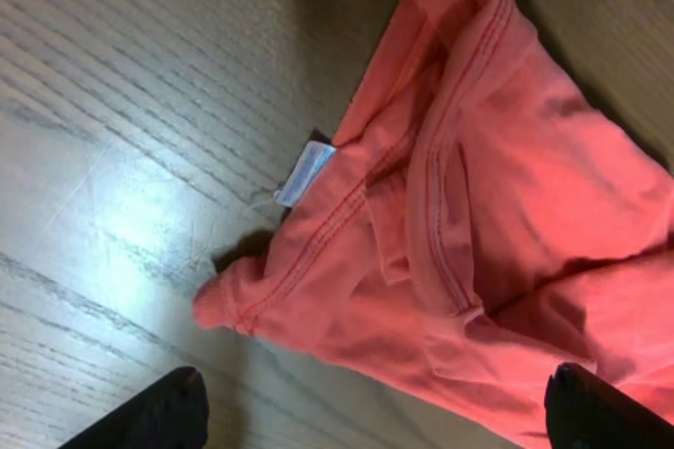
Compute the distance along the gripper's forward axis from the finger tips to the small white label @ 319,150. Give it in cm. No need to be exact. ~14 centimeters
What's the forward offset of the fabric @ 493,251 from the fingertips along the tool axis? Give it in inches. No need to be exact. ~6 inches
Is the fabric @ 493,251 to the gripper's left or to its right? right
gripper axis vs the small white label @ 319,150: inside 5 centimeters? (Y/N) Y
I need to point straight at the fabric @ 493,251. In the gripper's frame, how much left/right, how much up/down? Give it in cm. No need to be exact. 6 centimeters to the right; 5 centimeters down
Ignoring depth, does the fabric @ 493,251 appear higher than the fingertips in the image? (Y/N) Y
